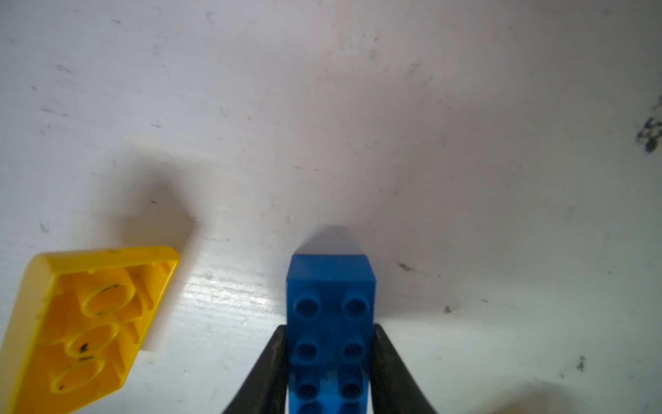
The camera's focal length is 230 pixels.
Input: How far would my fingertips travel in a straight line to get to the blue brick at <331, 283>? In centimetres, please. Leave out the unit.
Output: 3.0
